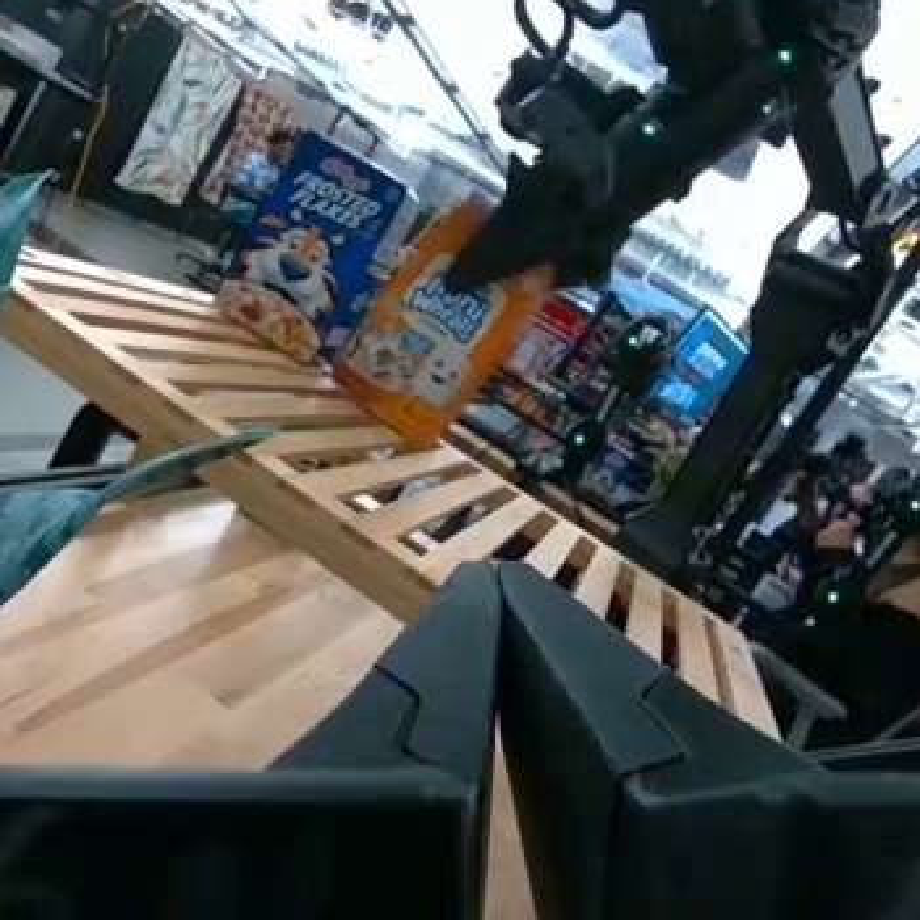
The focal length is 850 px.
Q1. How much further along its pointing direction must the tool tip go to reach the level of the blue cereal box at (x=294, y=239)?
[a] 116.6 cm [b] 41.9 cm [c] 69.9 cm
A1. [b]

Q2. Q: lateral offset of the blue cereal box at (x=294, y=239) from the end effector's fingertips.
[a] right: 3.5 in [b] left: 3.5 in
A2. [b]

